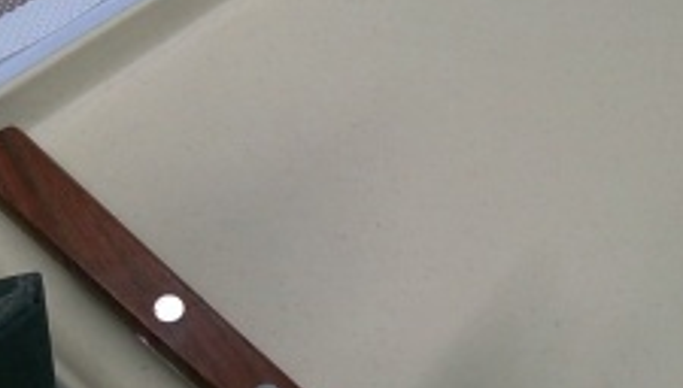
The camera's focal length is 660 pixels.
Operator: I want the depth gap: how far behind the spot at x=59, y=156 is the spot at x=532, y=25, in metres? Format: JSON
Robot: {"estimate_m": 0.052}
Operator: I want the depth gap: how far behind the wooden-handled steel knife at pixel x=174, y=325 is the spot at x=390, y=125, in metres? Format: JSON
Robot: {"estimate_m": 0.050}
Operator: distance camera the spot at x=620, y=341
[metres] Format: JSON
Robot: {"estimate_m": 0.155}
